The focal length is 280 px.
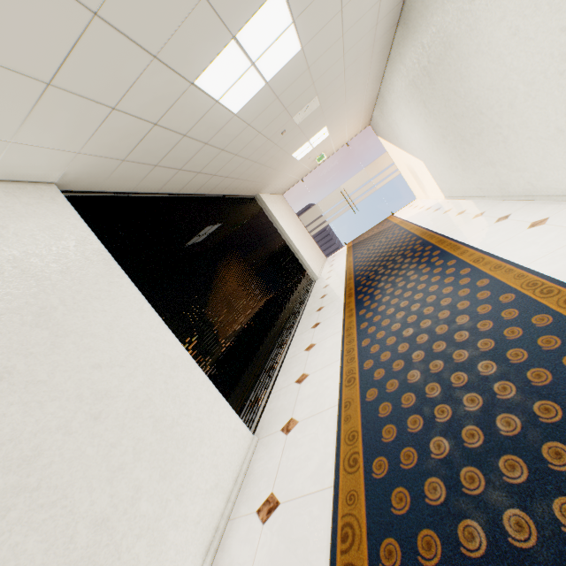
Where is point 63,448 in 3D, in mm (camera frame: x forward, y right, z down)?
(1562, -1213, 915)

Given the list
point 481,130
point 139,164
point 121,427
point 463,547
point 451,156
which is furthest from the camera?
point 451,156

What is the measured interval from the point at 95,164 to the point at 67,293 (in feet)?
4.23

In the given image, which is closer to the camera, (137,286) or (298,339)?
(137,286)

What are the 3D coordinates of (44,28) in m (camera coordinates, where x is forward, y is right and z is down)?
(1.45, -1.22, -1.30)

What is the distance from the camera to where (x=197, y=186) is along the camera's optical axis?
15.2 ft

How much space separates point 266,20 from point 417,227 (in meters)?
4.98

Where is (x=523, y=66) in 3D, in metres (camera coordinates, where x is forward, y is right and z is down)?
(2.56, 2.17, -1.95)

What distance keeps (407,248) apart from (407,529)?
15.3ft

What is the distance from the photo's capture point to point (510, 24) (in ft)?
7.91

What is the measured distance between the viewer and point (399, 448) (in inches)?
67.0

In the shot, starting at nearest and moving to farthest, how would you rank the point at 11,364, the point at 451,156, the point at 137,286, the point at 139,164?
the point at 11,364 < the point at 137,286 < the point at 139,164 < the point at 451,156

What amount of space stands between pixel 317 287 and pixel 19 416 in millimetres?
6342

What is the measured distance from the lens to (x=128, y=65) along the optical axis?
1.93m

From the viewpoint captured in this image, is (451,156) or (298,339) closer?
(298,339)

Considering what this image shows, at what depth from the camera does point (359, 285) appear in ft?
16.9

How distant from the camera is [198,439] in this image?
227 centimetres

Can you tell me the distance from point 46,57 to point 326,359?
11.1ft

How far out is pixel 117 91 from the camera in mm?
2053

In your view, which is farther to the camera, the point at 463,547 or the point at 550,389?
the point at 550,389

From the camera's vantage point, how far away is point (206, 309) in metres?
3.55

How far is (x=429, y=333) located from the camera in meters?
2.52

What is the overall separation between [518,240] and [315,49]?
10.1 feet
